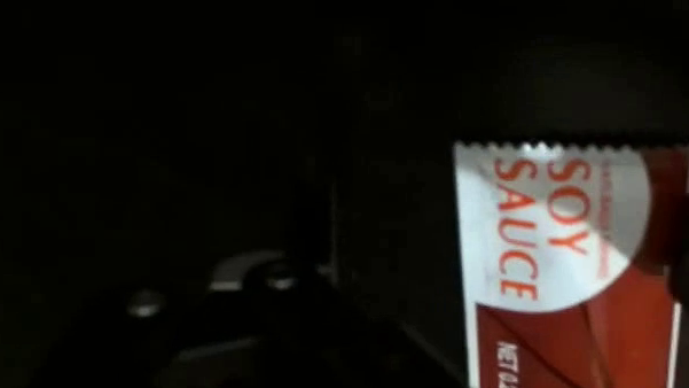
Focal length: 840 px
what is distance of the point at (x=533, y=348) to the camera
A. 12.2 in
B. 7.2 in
B. 7.2 in
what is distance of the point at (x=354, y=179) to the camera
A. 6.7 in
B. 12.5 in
A. 6.7 in
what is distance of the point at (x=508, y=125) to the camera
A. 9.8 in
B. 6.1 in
B. 6.1 in
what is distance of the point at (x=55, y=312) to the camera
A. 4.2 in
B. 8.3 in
B. 8.3 in
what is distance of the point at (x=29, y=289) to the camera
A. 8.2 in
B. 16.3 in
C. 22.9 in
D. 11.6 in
A. 8.2 in
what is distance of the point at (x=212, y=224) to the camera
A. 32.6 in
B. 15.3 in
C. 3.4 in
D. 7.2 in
D. 7.2 in
